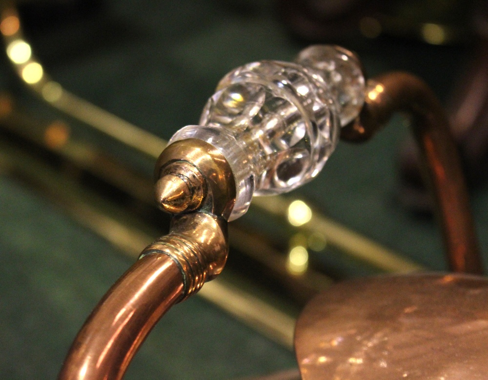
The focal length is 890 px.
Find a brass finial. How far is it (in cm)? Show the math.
Pixel: (180, 188)
Opposite edges: (166, 211), (193, 166)
Size in pixels = √((193 - 166)² + (211 - 166)²) = 52 px
Real size ≈ 1.2 cm
Depth = focal length × real size / size in pixels = 890 × 1.2 / 52 = 20.5 cm
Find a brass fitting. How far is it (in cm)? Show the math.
Pixel: (194, 210)
Opposite edges: (193, 138), (197, 290)
Size in pixels = √((197 - 193)² + (290 - 138)²) = 152 px
Real size ≈ 3.6 cm
Depth = focal length × real size / size in pixels = 890 × 3.6 / 152 = 21.1 cm
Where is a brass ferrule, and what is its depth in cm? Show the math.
Pixel: (194, 249)
Opposite edges: (180, 300), (203, 212)
Size in pixels = √((203 - 180)² + (300 - 212)²) = 91 px
Real size ≈ 2.1 cm
Depth = focal length × real size / size in pixels = 890 × 2.1 / 91 = 20.5 cm
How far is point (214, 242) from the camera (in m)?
0.21
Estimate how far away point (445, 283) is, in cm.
24.8
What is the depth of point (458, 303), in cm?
23.4
